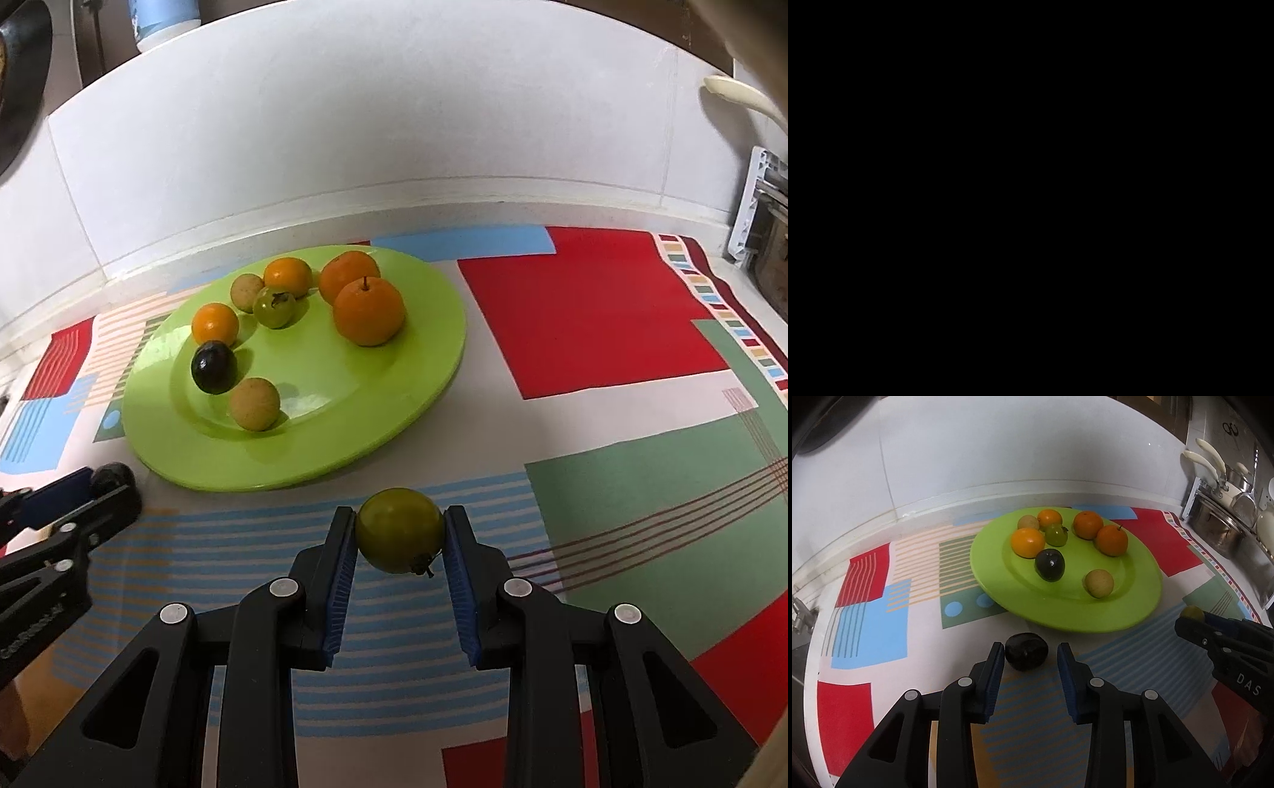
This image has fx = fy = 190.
the green plate at [1138, 607] depth (from camera): 0.145 m
deeper object, pixel [1145, 473] vs the dark fruit at [1049, 565]: pixel [1145, 473]
lens-to-pixel [906, 517] distance: 0.201 m
viewer distance to pixel [1042, 582]: 0.174 m
